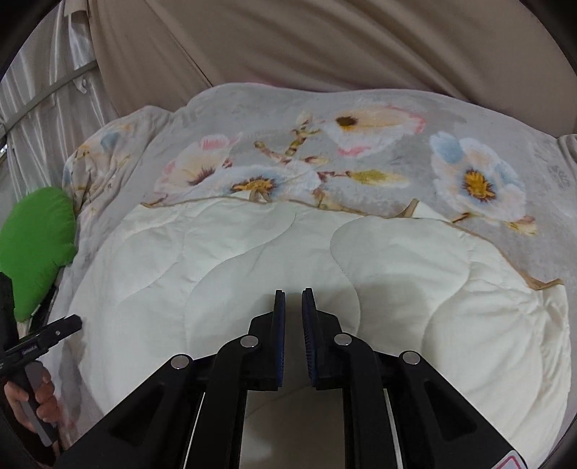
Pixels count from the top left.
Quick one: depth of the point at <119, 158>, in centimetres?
46 centimetres or so.
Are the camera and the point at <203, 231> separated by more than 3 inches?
Yes.
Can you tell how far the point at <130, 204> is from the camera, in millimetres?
About 375 millimetres from the camera.
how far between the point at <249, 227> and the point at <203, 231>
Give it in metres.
Around 0.04 metres, point to point.
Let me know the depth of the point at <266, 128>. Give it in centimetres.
The depth is 38 centimetres.
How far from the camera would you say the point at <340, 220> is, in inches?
The camera is 7 inches from the point at <340, 220>.
